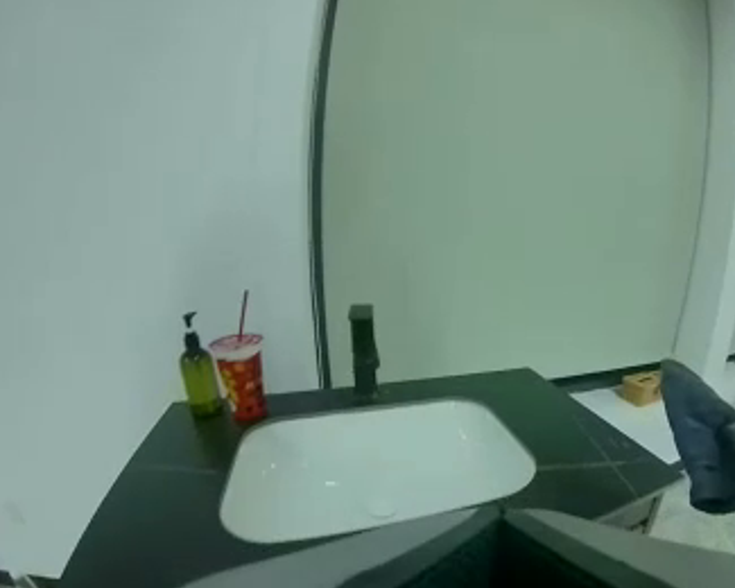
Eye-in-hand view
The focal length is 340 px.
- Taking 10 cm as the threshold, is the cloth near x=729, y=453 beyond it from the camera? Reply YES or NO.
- YES.
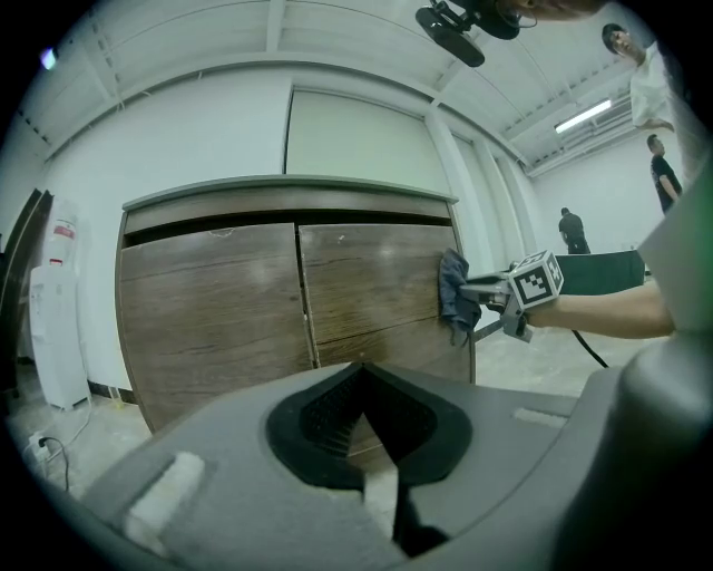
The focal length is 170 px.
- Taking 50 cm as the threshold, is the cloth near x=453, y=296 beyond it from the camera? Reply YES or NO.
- NO.
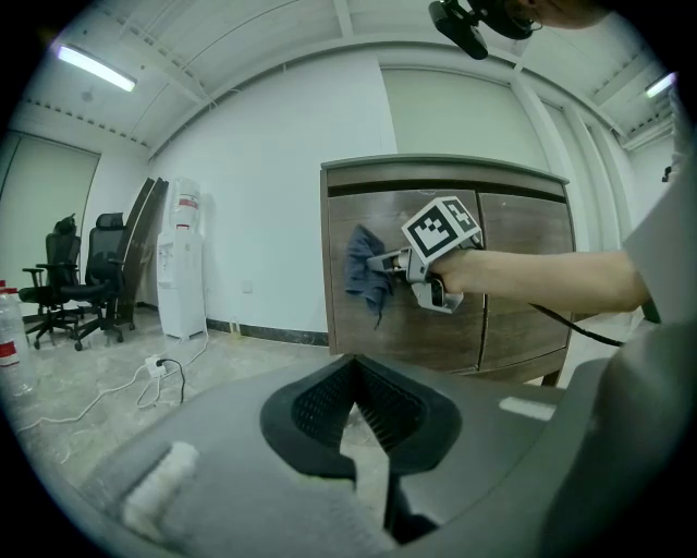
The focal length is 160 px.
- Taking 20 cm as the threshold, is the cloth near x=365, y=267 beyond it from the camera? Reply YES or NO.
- YES.
